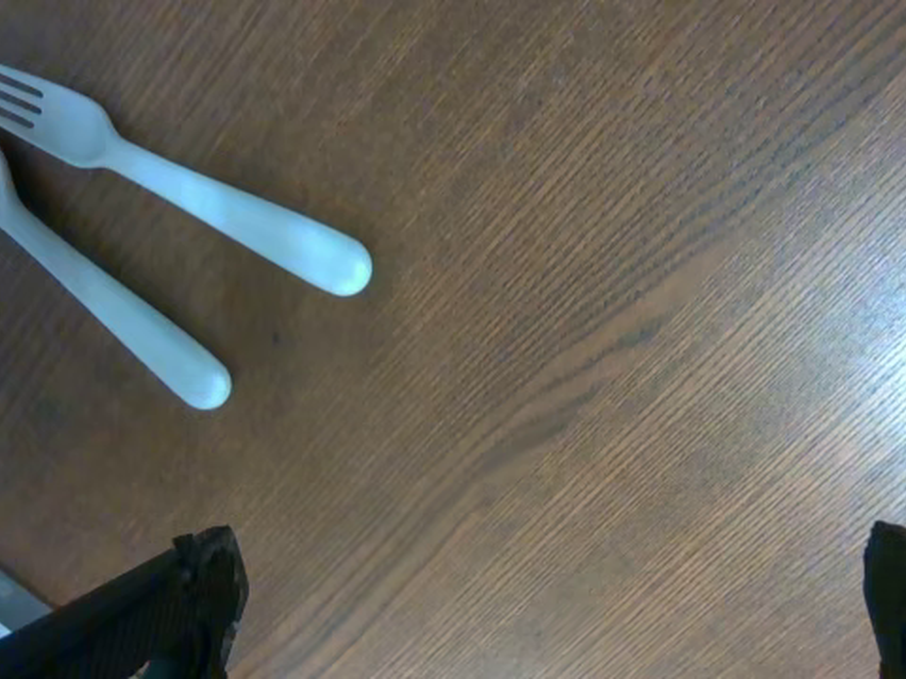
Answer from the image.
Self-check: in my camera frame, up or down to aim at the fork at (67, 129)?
up

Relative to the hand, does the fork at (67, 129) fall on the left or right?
left

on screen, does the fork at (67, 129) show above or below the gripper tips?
Above

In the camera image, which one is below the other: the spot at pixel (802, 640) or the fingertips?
The spot at pixel (802, 640)

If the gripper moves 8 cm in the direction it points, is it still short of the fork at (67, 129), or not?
Yes

